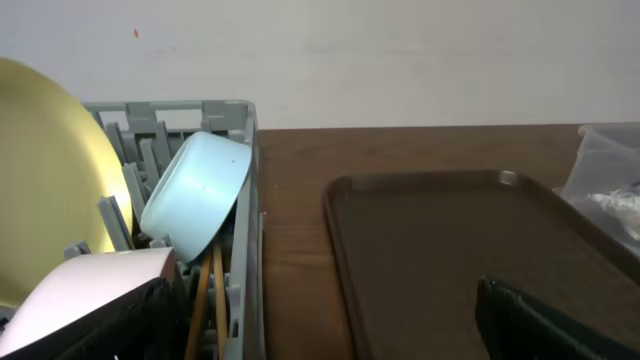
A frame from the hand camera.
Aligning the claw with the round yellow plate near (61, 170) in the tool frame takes 23 centimeters to the left and 4 centimeters down.
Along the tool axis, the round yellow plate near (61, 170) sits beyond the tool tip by 18 centimeters.
